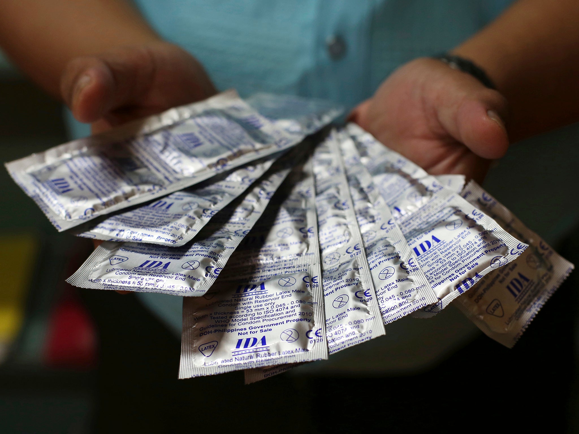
[INFO] the fan of condom packets maximum length: 9.6 in
